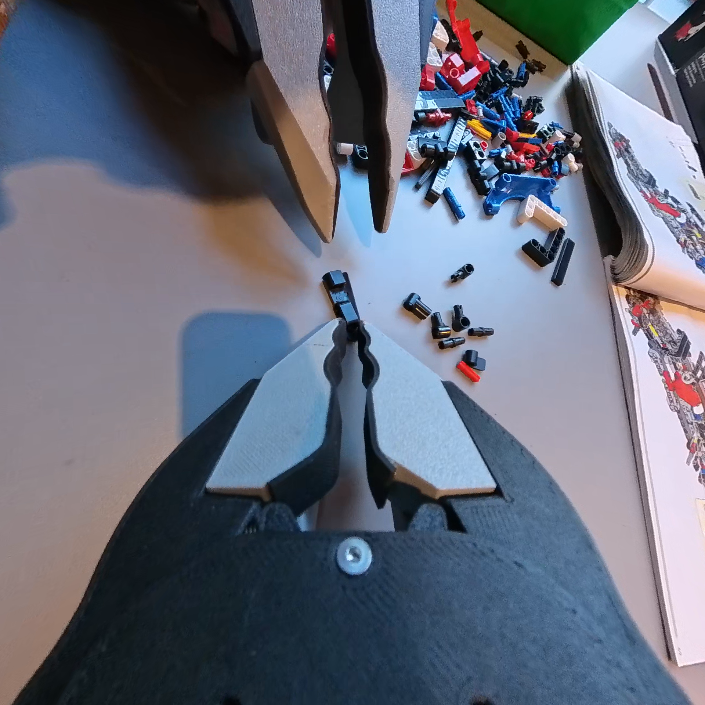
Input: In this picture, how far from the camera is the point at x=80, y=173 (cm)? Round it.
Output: approx. 13 cm
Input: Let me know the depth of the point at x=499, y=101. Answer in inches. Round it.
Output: approx. 10 in
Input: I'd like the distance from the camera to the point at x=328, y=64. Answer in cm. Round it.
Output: approx. 20 cm
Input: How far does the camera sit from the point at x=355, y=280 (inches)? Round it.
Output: approx. 7 in
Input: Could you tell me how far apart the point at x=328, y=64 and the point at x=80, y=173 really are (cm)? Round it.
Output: approx. 17 cm
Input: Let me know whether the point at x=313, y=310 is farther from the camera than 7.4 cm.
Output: yep
